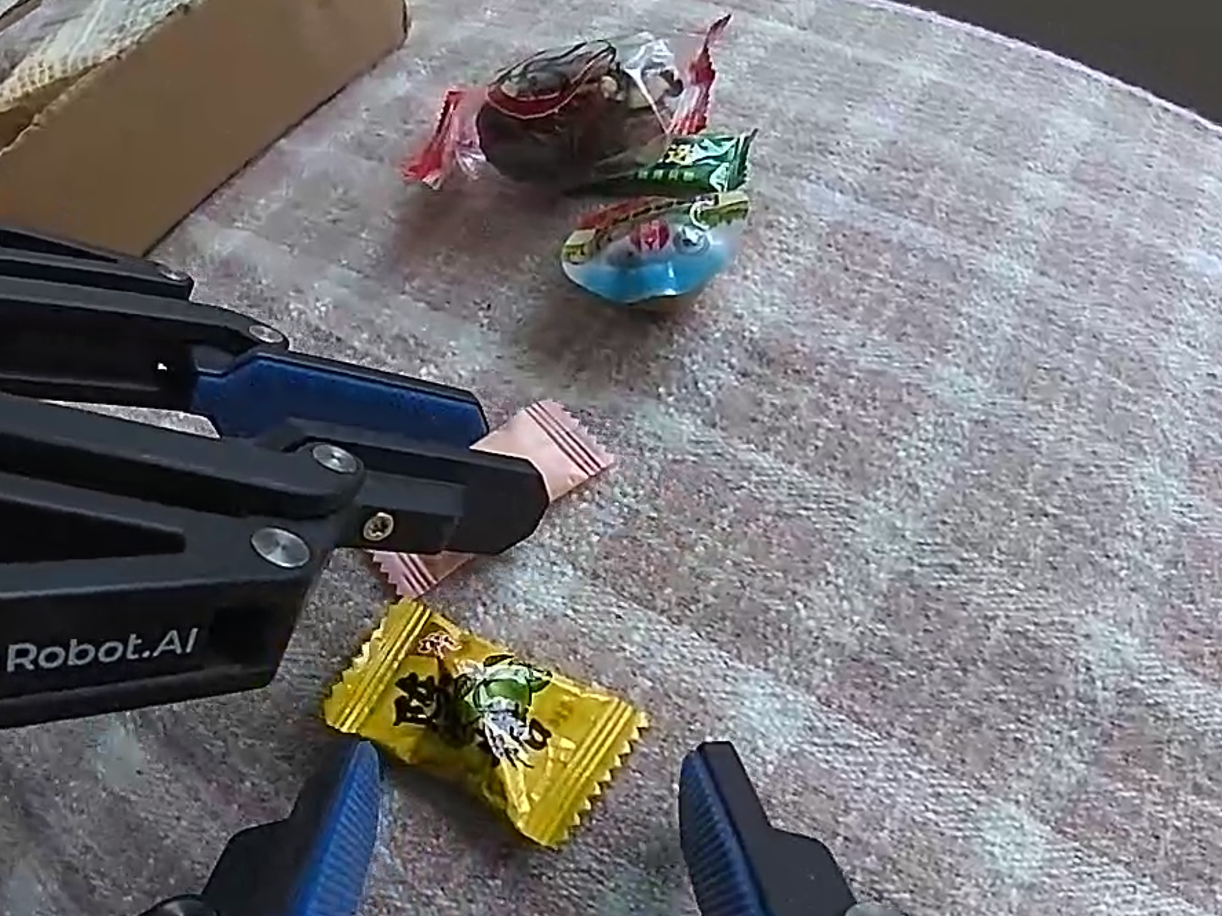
Vertical direction in the photo, the yellow candy to the cardboard box at (310, 7): up.
The horizontal direction the cardboard box at (310, 7) must move in the image to reach the yellow candy is right.
toward the yellow candy, the camera-relative depth direction for the cardboard box at (310, 7): closer
